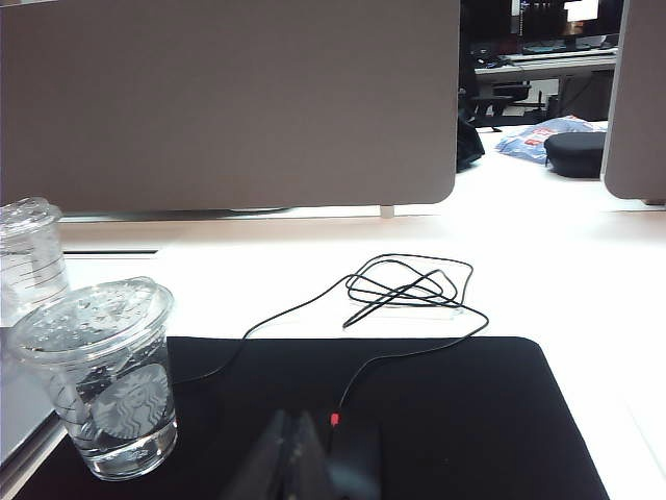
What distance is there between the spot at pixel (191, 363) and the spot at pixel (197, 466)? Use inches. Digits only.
4.8
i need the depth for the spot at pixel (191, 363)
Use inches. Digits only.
16.7
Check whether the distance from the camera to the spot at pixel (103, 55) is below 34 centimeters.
no
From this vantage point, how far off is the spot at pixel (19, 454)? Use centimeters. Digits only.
32.3
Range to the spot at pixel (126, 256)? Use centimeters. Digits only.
69.2
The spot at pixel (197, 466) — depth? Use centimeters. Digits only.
31.6
